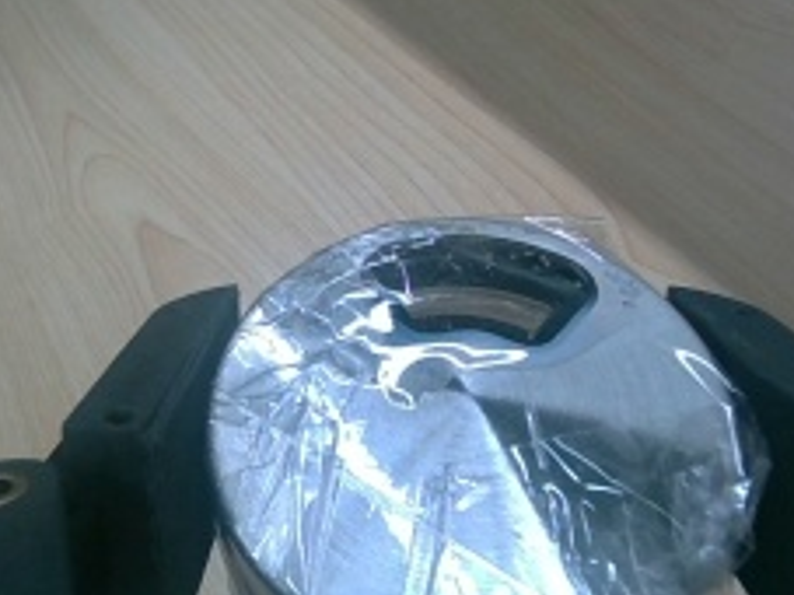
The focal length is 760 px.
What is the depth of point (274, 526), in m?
0.072
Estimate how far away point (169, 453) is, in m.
0.073
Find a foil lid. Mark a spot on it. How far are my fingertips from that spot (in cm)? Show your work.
Where the fingertips would meet: at (443, 336), depth ≈ 11.2 cm
Foil lid: at (491, 463), depth ≈ 7.6 cm
Ahead = object depth - fingertip depth = 7.6 - 11.2 = -3.6 cm
Right of the fingertips ≈ 0.2 cm
Down from the fingertips ≈ 1.1 cm
Distance = sqrt(ahead^2 + right^2 + down^2) = sqrt((-3.6)^2 + 0.2^2 + 1.1^2) = 3.8 cm
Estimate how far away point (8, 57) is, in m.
0.379
